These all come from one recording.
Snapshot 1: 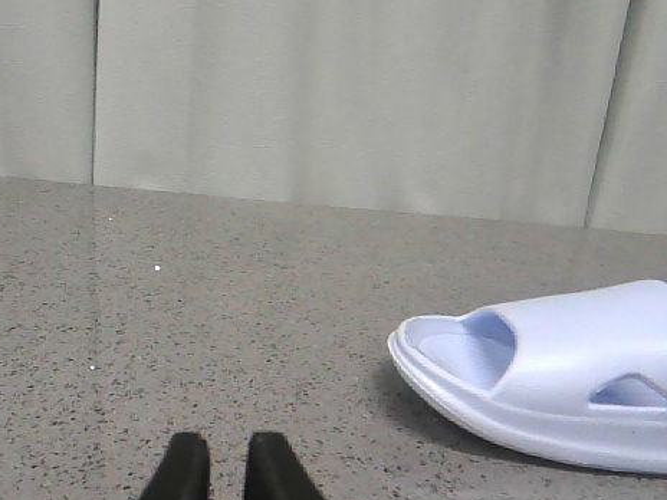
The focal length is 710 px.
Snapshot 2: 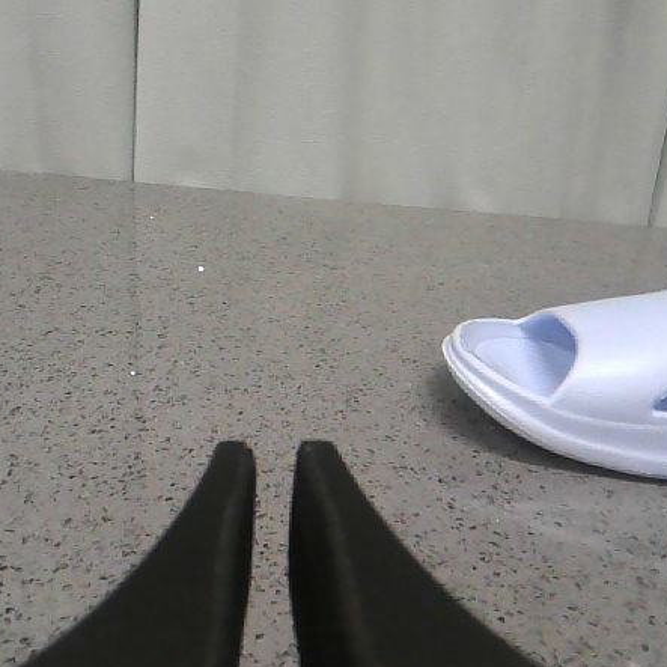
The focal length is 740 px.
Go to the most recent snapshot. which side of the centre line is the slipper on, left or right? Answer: right
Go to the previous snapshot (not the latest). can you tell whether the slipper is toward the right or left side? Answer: right
